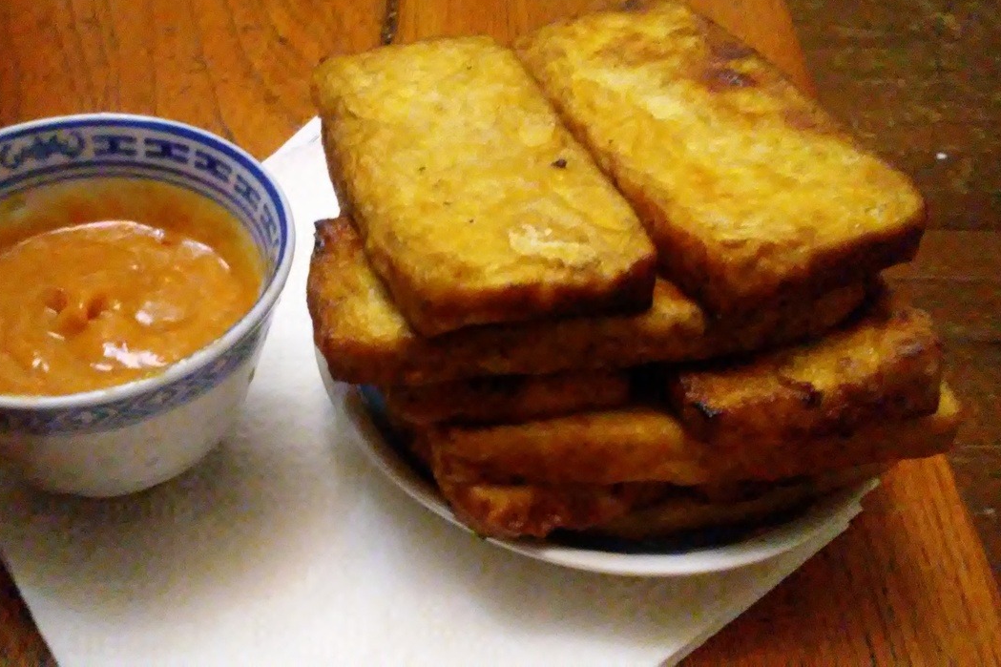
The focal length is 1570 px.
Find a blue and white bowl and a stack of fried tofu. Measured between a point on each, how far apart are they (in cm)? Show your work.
Blue and white bowl: at (93, 418), depth ≈ 30.0 cm
Stack of fried tofu: at (620, 279), depth ≈ 30.7 cm
Difference across the image ≈ 10.5 cm
Depth difference = 30.7 - 30.0 = 0.7 cm
Total distance = √(difference across the image² + depth difference²) = √(10.5² + 0.7²) = 10.5 cm
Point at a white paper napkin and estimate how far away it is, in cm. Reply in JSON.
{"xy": [314, 545], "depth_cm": 33.6}
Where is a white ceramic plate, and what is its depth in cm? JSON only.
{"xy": [592, 554], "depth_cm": 31.5}
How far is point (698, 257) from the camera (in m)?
0.316
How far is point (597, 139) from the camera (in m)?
0.349
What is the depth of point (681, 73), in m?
0.364
